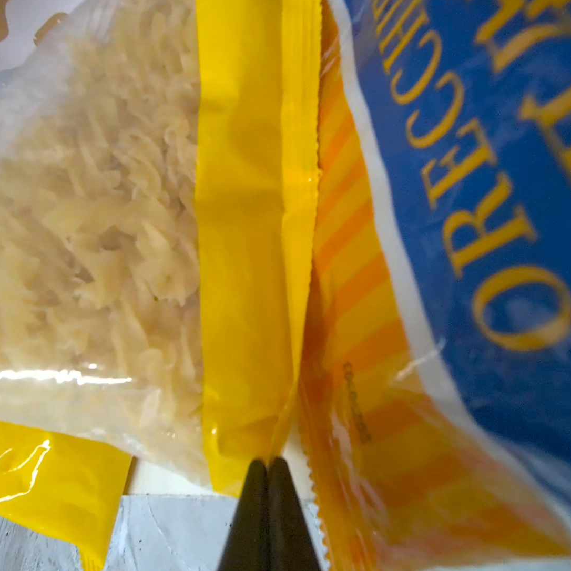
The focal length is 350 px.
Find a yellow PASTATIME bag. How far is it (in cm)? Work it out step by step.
Location: (259, 3)
Edge pixels: (199, 228), (312, 228)
Size in the image = 312 - 199 = 113 px
Physical size ~ 3.0 cm
Distance from the camera = focal length * physical size / size in the image = 350 * 3.0 / 113 = 9.3 cm
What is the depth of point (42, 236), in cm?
9.8
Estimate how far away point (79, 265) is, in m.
0.097
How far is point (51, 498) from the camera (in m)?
0.147
